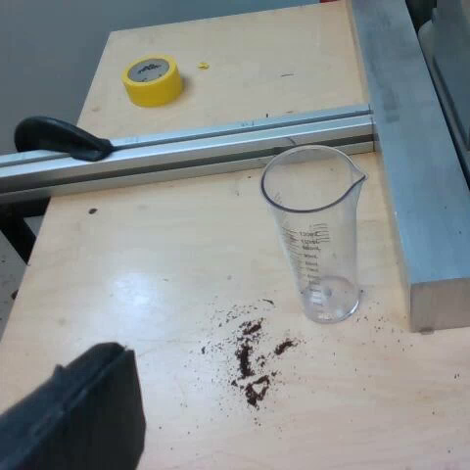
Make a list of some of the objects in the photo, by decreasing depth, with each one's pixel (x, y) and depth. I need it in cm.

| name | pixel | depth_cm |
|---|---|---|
| yellow tape roll | [151, 80] | 57.2 |
| black clamp handle | [45, 133] | 49.5 |
| dark coffee grounds | [250, 328] | 39.4 |
| dark coffee grounds | [243, 353] | 38.1 |
| dark coffee grounds | [282, 347] | 38.1 |
| dark coffee grounds | [253, 397] | 36.0 |
| clear plastic measuring cup | [312, 192] | 35.4 |

